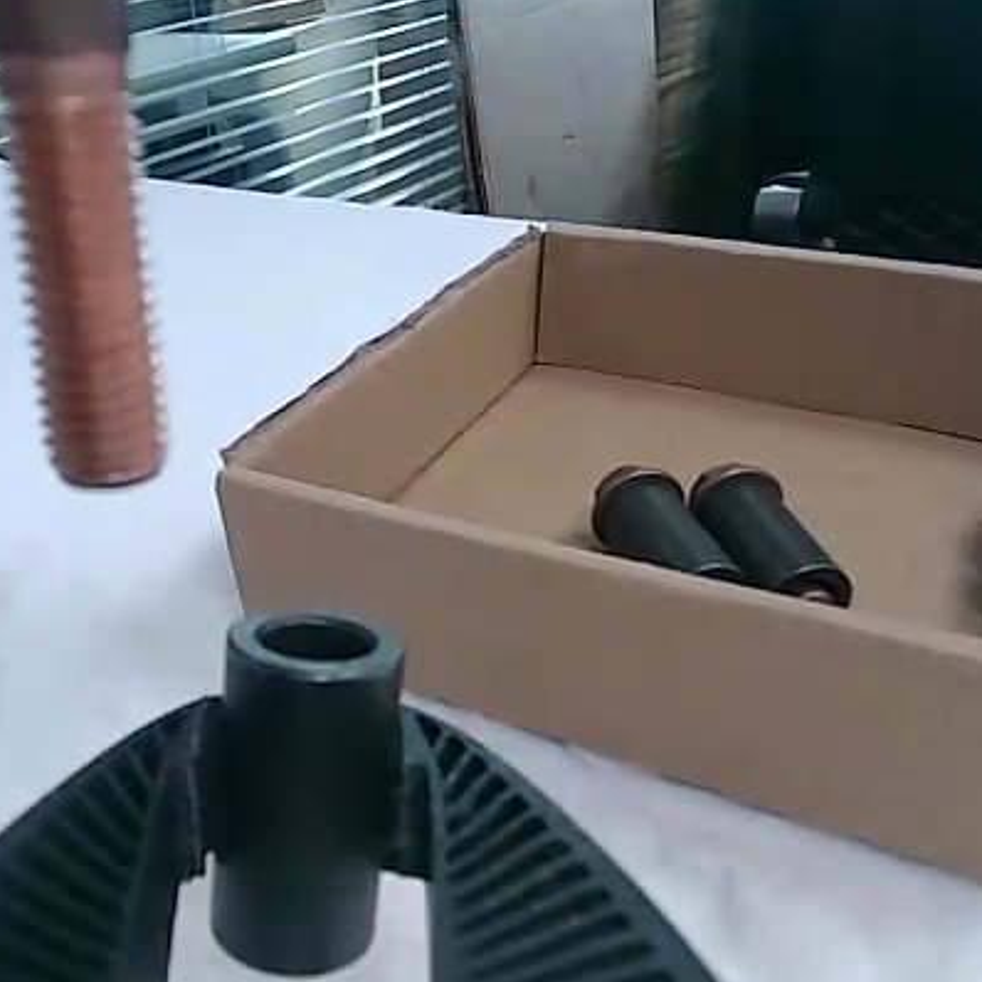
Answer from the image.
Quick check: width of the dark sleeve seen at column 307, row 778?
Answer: 2.5cm.
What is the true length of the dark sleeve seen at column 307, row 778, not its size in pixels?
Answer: 4.0cm.
